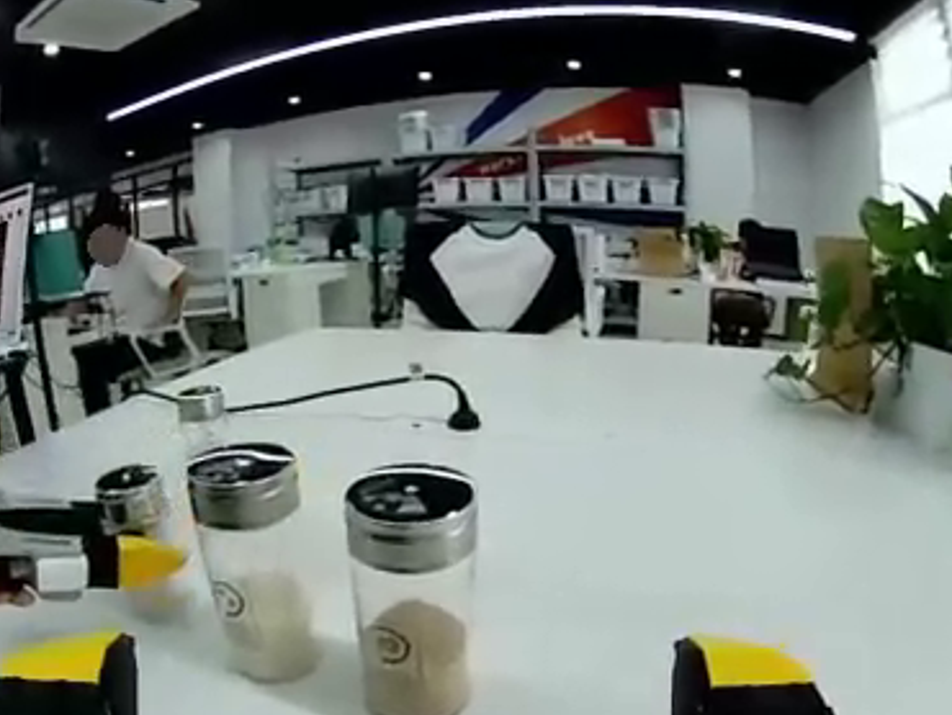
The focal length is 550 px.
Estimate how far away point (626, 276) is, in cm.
275.4
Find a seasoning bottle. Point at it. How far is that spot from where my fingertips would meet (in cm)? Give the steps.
Where the fingertips would meet: at (449, 622), depth ≈ 12.8 cm
Seasoning bottle: at (412, 515), depth ≈ 19.7 cm
Forward = object depth − fingertip depth = 19.7 − 12.8 = 6.9 cm
Right of the fingertips ≈ -0.8 cm
Down from the fingertips ≈ -1.3 cm
Distance = √(forward² + right² + down²) = √(6.9² + (-0.8)² + (-1.3)²) = 7.1 cm
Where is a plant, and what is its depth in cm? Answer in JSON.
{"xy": [708, 240], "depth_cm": 267.6}
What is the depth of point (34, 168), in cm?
153.8
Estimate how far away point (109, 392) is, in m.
2.24
